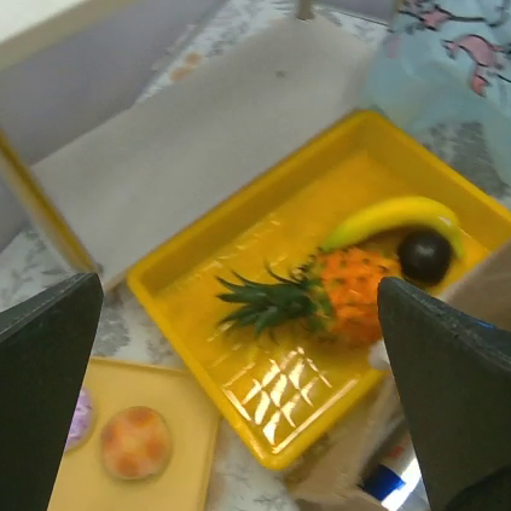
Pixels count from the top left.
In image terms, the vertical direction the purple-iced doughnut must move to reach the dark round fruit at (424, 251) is up.
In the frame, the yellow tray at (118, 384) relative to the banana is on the left.
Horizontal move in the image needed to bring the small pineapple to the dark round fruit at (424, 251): right.
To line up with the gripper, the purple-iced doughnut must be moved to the right in this image.
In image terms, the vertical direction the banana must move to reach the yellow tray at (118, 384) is down.
